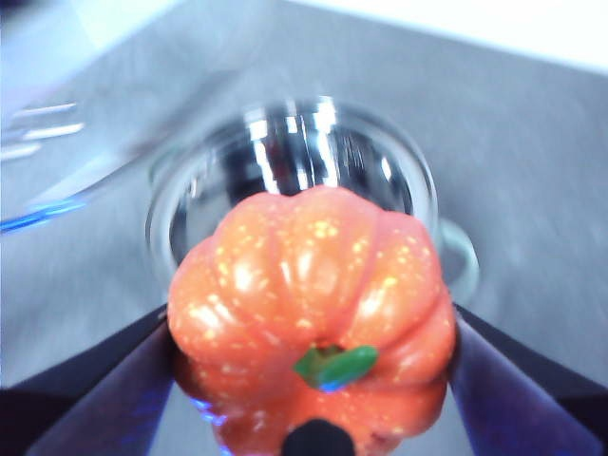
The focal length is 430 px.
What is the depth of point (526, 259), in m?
0.444
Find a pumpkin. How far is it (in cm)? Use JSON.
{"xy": [311, 311], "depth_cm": 8.8}
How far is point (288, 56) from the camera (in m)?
0.719
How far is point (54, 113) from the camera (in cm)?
69.6
